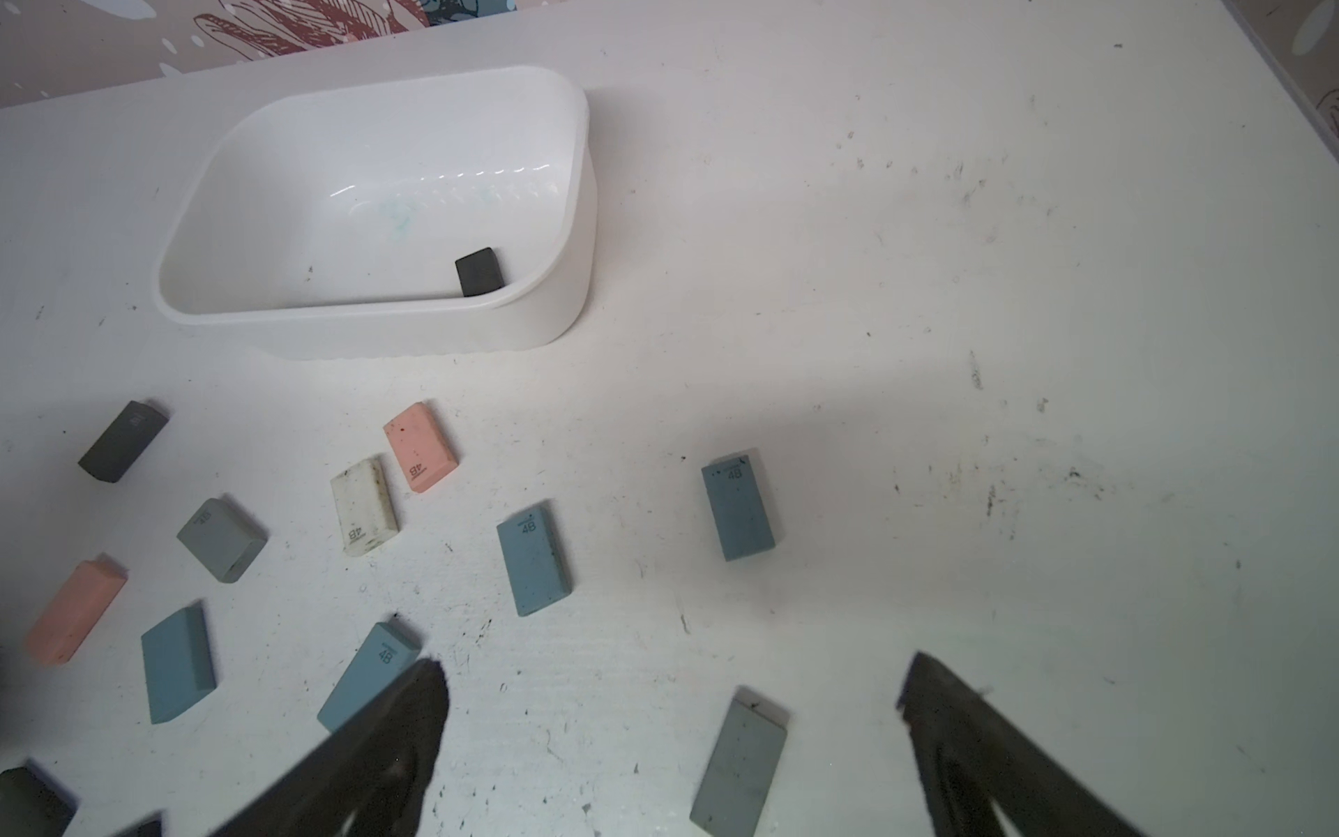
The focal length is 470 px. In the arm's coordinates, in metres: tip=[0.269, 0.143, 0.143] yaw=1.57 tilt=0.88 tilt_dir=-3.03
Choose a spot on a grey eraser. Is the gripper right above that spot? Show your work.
Grey eraser: pixel (741, 768)
Going straight down, the gripper lands at: (711, 656)
Gap right in the image ≈ 0.012 m
Gap up in the image ≈ -0.040 m
Image right, in the arm's axes = (cos(yaw), sin(yaw)) = (cos(1.57), sin(1.57)) = (0.001, 1.000)
Image up, in the arm's axes = (-sin(yaw), cos(yaw)) = (-1.000, 0.001)
Move = gap right × image right + gap up × image up = 0.012 × (0.001, 1.000) + (-0.040) × (-1.000, 0.001) = (0.040, 0.012) m
Target = tip + move = (0.269, 0.143) + (0.040, 0.012) = (0.309, 0.155) m
Length of the move = √(0.040² + 0.012²) = 0.042 m
Lined up (within 0.02 m)? 0.042 ≥ 0.02, so no
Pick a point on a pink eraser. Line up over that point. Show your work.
Pink eraser: pixel (420, 448)
Going straight down, the gripper lands at: (711, 656)
Gap right in the image ≈ -0.160 m
Gap up in the image ≈ 0.095 m
Image right, in the arm's axes = (cos(yaw), sin(yaw)) = (cos(1.57), sin(1.57)) = (0.001, 1.000)
Image up, in the arm's axes = (-sin(yaw), cos(yaw)) = (-1.000, 0.001)
Move = gap right × image right + gap up × image up = -0.160 × (0.001, 1.000) + 0.095 × (-1.000, 0.001) = (-0.095, -0.160) m
Target = tip + move = (0.269, 0.143) + (-0.095, -0.160) = (0.174, -0.017) m
Length of the move = √((-0.095)² + (-0.160)²) = 0.186 m
Lined up before the move (within 0.02 m)? 0.186 ≥ 0.02, so no
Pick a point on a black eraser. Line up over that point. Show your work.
Black eraser: pixel (137, 425)
Going straight down, the gripper lands at: (711, 656)
Gap right in the image ≈ -0.360 m
Gap up in the image ≈ 0.116 m
Image right, in the arm's axes = (cos(yaw), sin(yaw)) = (cos(1.57), sin(1.57)) = (0.001, 1.000)
Image up, in the arm's axes = (-sin(yaw), cos(yaw)) = (-1.000, 0.001)
Move = gap right × image right + gap up × image up = -0.360 × (0.001, 1.000) + 0.116 × (-1.000, 0.001) = (-0.116, -0.360) m
Target = tip + move = (0.269, 0.143) + (-0.116, -0.360) = (0.153, -0.217) m
Length of the move = √((-0.116)² + (-0.360)²) = 0.378 m
Lined up before the move (within 0.02 m)? 0.378 ≥ 0.02, so no
